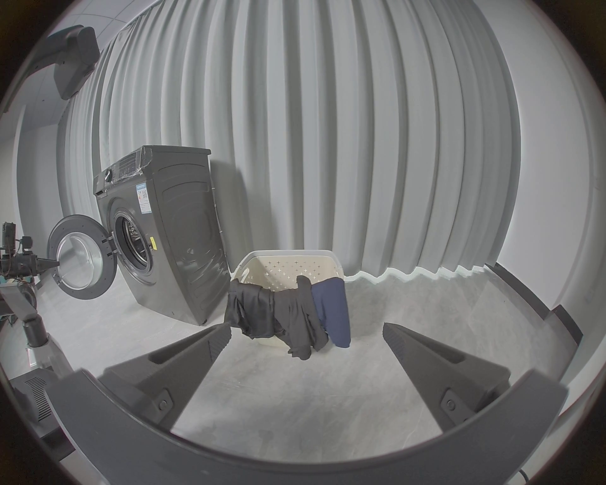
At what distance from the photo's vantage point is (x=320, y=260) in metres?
0.723

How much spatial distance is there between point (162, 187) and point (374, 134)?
1061 mm

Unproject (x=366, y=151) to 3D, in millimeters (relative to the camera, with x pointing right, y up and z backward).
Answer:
(346, 496, -795)

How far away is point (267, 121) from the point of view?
817mm

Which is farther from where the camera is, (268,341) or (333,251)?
(333,251)

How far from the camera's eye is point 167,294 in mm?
626

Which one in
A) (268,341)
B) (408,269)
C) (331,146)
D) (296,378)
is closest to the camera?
(296,378)

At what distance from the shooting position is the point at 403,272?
42.06 inches

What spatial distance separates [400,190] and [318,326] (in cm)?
87.4

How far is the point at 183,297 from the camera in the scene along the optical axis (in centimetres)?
61.4

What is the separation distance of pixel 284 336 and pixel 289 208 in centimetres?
66.1

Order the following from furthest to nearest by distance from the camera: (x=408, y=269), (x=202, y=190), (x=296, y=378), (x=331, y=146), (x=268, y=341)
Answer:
(x=408, y=269), (x=331, y=146), (x=202, y=190), (x=268, y=341), (x=296, y=378)

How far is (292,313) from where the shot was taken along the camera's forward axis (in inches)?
18.46

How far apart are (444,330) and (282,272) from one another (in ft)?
2.927

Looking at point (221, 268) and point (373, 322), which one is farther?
point (221, 268)

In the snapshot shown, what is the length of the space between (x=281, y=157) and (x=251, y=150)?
0.178m

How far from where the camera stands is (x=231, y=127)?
2.705 ft

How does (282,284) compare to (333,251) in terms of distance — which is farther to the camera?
(333,251)

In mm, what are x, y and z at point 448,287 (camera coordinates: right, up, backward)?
(1025, -316, -900)

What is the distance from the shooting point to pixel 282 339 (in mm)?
559

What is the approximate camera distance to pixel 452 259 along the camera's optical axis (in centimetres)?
97.7

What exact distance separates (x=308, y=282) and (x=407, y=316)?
2.138 ft

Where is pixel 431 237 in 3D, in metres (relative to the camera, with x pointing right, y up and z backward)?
(0.894, 0.036, -0.962)
